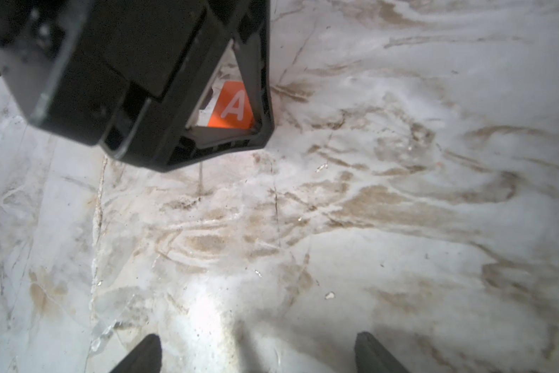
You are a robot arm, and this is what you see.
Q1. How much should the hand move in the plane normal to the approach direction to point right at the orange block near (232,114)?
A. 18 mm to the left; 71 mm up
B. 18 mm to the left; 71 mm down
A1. A

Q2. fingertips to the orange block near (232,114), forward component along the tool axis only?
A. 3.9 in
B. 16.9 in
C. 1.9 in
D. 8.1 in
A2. A

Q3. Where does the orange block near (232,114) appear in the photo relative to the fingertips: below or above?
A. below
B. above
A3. B

